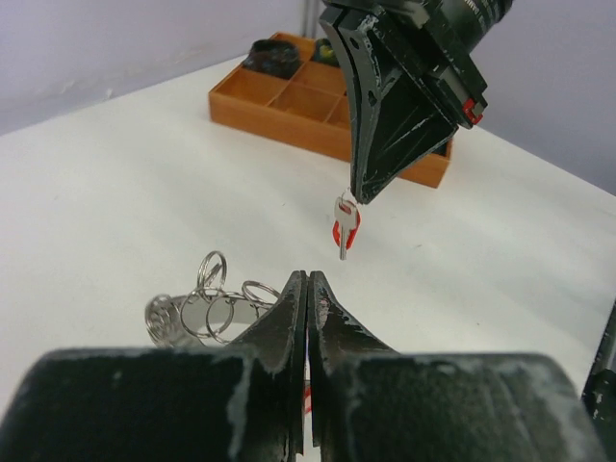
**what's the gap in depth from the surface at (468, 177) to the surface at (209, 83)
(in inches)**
3.5 inches

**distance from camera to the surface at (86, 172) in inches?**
18.1 inches

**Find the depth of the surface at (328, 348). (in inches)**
3.0 inches

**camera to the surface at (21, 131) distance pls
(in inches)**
19.5 inches

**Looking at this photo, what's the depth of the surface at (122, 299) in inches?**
13.9 inches

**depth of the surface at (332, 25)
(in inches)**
8.2 inches

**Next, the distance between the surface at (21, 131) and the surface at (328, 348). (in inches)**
23.5 inches

